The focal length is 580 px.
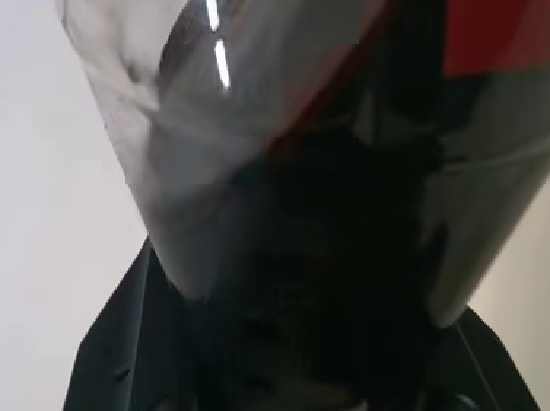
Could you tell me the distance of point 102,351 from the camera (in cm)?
6.6

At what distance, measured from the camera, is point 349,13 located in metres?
0.06

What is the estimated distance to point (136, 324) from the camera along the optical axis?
0.07 meters

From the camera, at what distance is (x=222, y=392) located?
68 mm

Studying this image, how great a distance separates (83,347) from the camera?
68 millimetres

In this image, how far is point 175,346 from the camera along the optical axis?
67mm

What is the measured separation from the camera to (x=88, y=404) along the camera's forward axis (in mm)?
61

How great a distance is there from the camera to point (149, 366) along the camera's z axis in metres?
0.06

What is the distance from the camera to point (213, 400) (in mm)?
69
